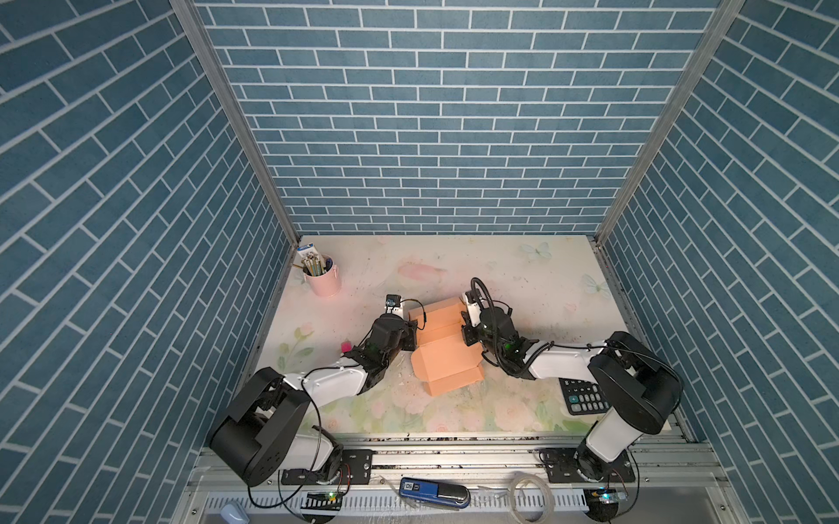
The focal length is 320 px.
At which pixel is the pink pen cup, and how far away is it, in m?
(331, 281), 1.012 m
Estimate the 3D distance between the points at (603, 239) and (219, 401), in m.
1.370
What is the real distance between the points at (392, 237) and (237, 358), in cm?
64.1
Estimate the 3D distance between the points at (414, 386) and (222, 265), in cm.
60.5
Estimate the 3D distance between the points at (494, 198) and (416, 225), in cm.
31.1
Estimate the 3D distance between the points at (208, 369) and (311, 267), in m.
0.351
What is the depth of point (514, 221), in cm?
121.3
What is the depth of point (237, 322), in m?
0.910
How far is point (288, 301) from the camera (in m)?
1.076
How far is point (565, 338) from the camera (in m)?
0.974
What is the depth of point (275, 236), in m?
1.142
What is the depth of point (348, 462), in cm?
75.2
